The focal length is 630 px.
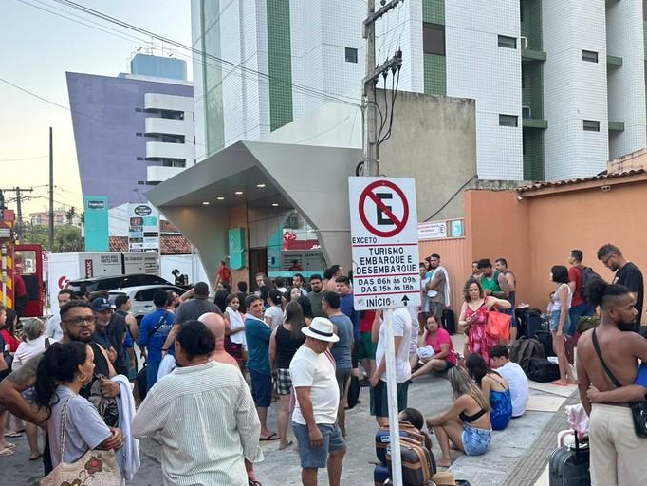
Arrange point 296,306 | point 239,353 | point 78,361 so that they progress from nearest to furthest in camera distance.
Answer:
point 78,361, point 296,306, point 239,353

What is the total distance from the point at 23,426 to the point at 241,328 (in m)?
3.01

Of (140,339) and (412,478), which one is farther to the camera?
(140,339)

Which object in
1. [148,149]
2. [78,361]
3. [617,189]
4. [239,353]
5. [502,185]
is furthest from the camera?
[148,149]

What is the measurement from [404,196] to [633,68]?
99.3 feet

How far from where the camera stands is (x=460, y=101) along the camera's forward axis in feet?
64.6

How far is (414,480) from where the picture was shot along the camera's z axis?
4.17 metres

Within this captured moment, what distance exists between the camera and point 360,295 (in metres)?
4.12

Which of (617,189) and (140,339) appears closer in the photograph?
(140,339)

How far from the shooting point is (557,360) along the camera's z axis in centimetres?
956

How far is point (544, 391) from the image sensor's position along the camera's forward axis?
342 inches

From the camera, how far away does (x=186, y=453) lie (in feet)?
11.2

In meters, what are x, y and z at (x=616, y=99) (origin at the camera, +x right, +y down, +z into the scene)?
(14.50, -7.12, 30.69)

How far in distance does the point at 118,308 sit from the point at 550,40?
2707 centimetres

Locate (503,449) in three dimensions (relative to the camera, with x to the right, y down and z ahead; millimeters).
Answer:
(1872, 2148, 6425)

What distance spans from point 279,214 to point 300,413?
1748 centimetres

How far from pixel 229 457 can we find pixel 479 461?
3453 millimetres

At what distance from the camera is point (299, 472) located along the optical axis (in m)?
6.27

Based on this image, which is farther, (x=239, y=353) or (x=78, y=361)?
(x=239, y=353)

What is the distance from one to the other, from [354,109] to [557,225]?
26.1ft

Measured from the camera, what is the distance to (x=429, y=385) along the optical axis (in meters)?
9.65

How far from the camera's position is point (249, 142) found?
619 inches

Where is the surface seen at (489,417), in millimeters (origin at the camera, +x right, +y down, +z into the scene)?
(1783, 1865, 6621)
